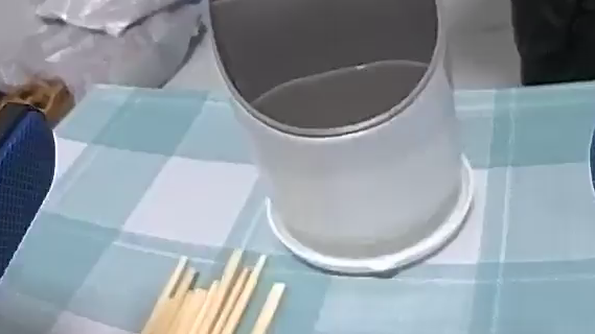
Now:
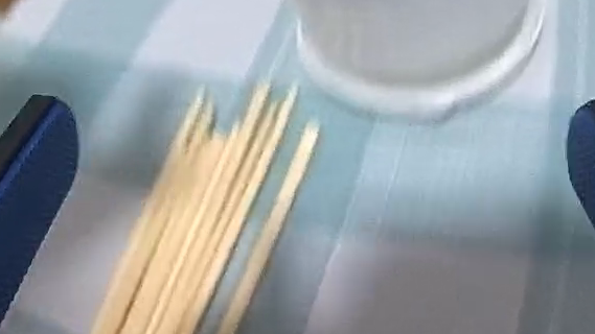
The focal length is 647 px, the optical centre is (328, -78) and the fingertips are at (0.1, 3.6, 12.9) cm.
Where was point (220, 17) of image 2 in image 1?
[199, 197]
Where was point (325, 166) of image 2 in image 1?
[289, 315]
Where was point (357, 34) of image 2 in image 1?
[317, 210]
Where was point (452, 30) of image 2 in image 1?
[397, 205]
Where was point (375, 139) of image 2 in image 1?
[332, 293]
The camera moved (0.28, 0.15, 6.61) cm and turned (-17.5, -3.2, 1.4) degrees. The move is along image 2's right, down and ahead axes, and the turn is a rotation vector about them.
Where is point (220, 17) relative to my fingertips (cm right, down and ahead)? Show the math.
In image 1: (199, 197)
Lens distortion: too large to triangulate
Depth ~ 33.8 cm
Right of the camera ~ -5.8 cm
Down from the camera ~ 5.0 cm
Offset = (right, down, depth) - fingertips = (-5.8, 5.0, 33.8) - (0.1, 3.6, 12.9) = (-5.9, 1.4, 20.9) cm
Between the fingers? no
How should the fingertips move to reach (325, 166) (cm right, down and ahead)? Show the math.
In image 1: (289, 315)
Lens distortion: too large to triangulate
Depth ~ 25.0 cm
Right of the camera ~ -0.1 cm
Down from the camera ~ 9.9 cm
Offset = (right, down, depth) - fingertips = (-0.1, 9.9, 25.0) - (0.1, 3.6, 12.9) = (-0.2, 6.3, 12.1) cm
Between the fingers? no
